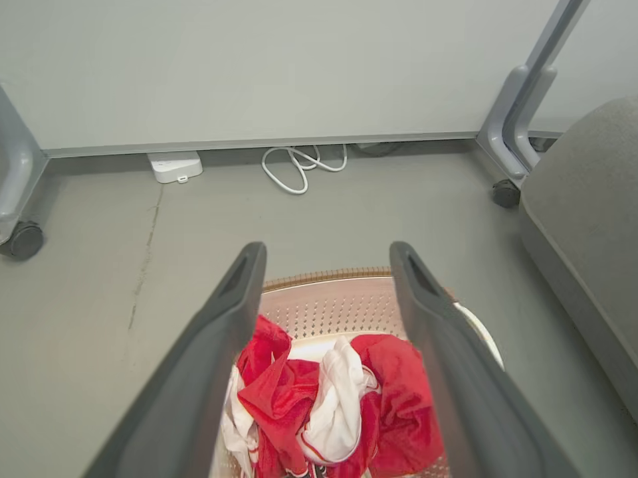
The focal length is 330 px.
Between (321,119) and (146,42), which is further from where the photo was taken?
(321,119)

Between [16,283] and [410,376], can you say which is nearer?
[410,376]

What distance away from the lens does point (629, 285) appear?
37.8 cm

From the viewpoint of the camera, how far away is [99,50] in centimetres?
48.5

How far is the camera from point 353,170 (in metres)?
0.746

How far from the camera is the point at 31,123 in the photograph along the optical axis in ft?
1.817

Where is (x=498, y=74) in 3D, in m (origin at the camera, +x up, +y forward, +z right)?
(0.341, 0.636, 0.373)

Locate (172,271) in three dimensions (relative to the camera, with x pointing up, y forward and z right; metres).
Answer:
(-0.055, 0.556, -0.242)

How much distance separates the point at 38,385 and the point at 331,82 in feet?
2.117

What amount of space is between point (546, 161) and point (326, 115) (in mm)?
404

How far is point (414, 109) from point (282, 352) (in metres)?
0.558

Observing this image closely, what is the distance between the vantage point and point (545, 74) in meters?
0.647

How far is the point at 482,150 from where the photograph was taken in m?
0.760

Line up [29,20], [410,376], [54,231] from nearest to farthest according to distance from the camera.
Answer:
[410,376]
[29,20]
[54,231]

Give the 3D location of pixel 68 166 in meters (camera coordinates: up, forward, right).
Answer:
(0.149, 0.683, -0.518)

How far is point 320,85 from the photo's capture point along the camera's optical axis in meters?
0.593

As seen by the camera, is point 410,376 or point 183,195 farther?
point 183,195

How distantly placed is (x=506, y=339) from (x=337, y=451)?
0.354m

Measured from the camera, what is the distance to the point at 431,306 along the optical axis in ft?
0.253

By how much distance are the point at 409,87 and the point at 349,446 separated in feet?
2.006

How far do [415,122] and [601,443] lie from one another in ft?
2.112

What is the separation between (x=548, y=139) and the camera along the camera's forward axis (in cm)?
82.3

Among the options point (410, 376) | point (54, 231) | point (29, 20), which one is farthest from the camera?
point (54, 231)
